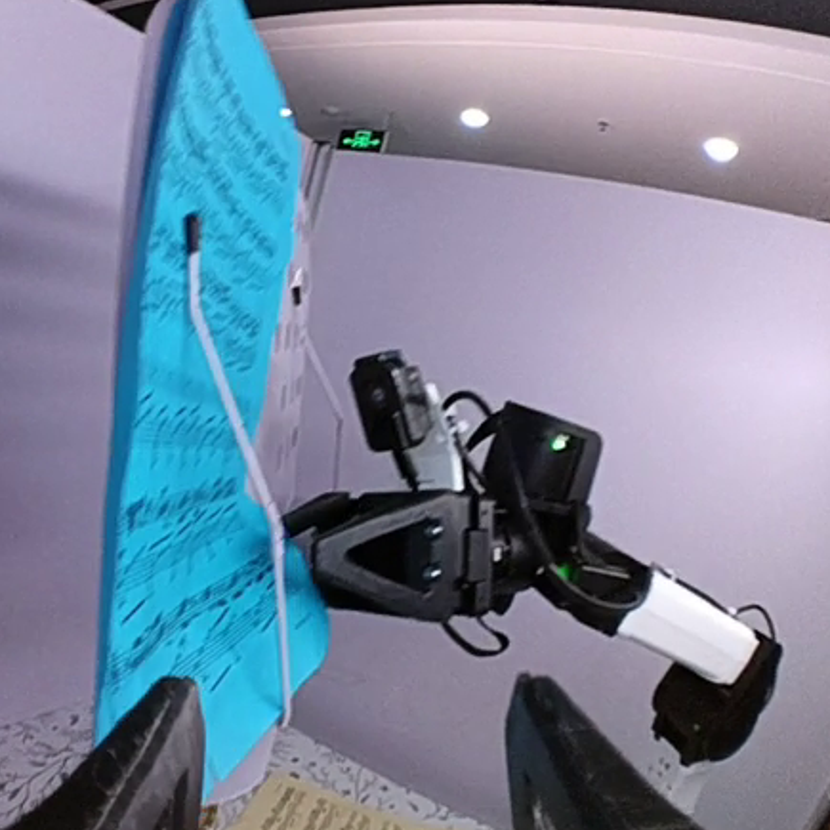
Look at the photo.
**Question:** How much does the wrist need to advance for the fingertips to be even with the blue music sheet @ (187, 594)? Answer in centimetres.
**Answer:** 9.2 cm

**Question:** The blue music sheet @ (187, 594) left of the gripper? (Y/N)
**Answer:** Y

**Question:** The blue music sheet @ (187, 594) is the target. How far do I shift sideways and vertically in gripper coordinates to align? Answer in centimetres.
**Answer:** left: 5.6 cm; down: 6.7 cm

